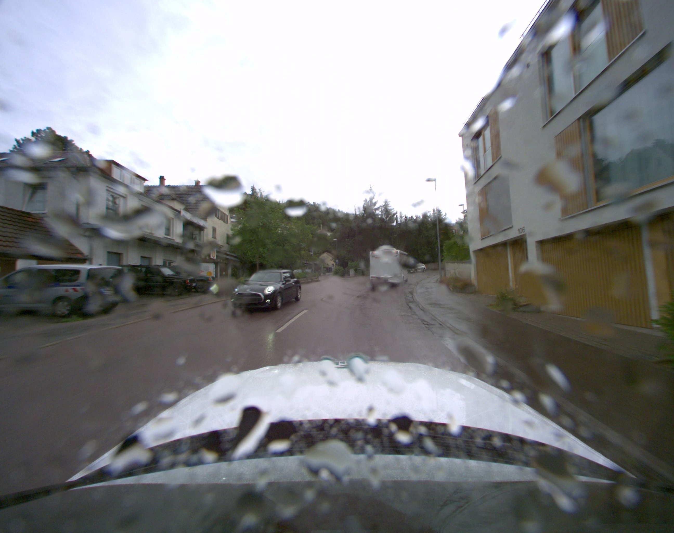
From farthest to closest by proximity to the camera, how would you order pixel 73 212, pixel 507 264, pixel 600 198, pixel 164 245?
pixel 164 245 → pixel 73 212 → pixel 507 264 → pixel 600 198

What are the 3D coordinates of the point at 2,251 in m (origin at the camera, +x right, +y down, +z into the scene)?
(-13.45, -0.54, 10.00)

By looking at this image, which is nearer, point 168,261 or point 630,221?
point 630,221

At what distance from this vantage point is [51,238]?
42.0 feet

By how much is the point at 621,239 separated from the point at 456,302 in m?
5.13

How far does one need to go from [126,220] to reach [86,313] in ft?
34.0

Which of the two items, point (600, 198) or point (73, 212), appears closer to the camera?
point (600, 198)

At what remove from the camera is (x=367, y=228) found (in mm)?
39360

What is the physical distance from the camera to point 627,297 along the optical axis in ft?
18.5

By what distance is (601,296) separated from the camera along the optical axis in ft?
20.4

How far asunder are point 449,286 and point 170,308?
13.5 metres

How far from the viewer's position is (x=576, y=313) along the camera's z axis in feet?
22.7

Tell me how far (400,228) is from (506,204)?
34.9 meters

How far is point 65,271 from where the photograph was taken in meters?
8.12

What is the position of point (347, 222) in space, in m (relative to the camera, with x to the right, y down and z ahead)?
(1.43, -10.04, 59.88)

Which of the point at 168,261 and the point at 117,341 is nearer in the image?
the point at 117,341

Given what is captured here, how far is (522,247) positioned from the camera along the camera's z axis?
9722 mm

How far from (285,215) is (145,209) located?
32.6ft

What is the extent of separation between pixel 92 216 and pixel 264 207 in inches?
371

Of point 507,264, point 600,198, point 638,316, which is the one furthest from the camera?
point 507,264

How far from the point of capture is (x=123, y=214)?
53.4ft

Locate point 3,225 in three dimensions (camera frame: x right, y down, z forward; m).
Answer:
(-15.20, -1.75, 11.32)

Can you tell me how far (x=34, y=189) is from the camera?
13.1m
